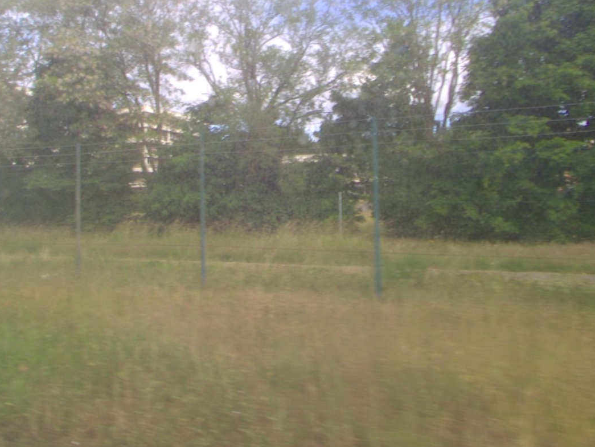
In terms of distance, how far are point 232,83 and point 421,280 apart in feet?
63.9

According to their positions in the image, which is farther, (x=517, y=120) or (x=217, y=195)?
(x=217, y=195)

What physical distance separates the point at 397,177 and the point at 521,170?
3.96 metres

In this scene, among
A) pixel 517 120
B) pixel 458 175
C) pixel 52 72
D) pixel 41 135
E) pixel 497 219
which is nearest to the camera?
pixel 517 120

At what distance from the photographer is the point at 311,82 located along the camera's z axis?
24858 mm

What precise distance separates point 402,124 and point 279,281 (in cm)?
1439

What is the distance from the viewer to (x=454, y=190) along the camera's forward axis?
63.6 feet

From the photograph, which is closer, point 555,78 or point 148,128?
point 555,78

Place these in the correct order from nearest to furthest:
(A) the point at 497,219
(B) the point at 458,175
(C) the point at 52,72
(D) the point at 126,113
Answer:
(A) the point at 497,219, (B) the point at 458,175, (C) the point at 52,72, (D) the point at 126,113

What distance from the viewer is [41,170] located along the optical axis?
24260mm

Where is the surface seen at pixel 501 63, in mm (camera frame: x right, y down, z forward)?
(6476, -4927, 18081)

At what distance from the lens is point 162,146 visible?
23004 millimetres

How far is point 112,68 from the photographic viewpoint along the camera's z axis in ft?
74.6

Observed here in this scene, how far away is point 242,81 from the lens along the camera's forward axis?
26.4 meters

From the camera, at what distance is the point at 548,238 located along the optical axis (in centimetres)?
1759

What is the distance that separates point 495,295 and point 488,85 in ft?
36.0

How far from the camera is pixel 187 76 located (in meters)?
23.4

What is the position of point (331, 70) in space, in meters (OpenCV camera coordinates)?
(1.33, -5.92, 22.39)

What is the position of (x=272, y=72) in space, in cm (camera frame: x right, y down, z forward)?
(-107, -611, 2315)

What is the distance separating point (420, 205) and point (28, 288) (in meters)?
14.5

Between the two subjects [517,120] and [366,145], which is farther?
[366,145]

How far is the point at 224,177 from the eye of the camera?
940 inches

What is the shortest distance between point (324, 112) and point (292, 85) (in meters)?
3.48
